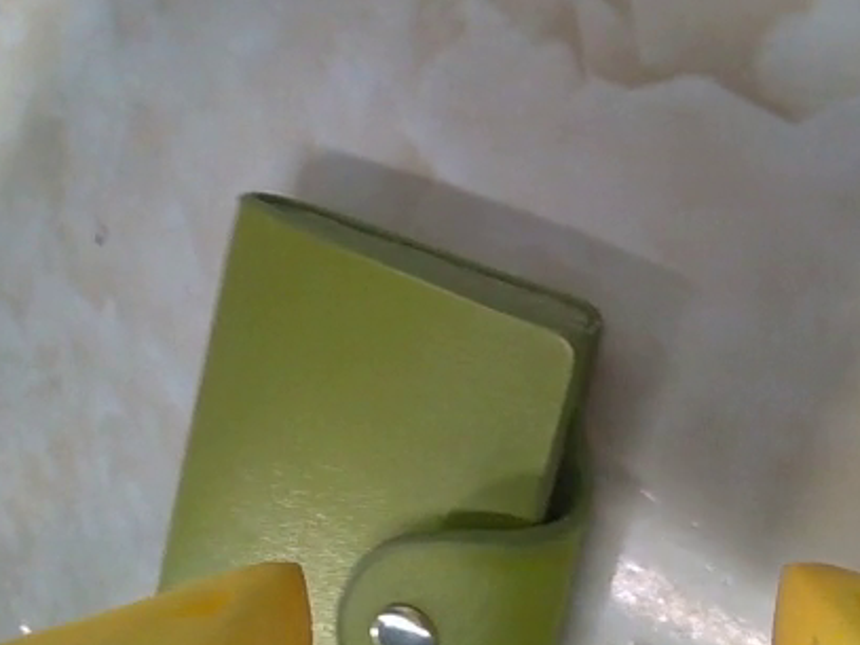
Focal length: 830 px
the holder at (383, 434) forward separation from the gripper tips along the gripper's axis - 4 cm.
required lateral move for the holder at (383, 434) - Left.
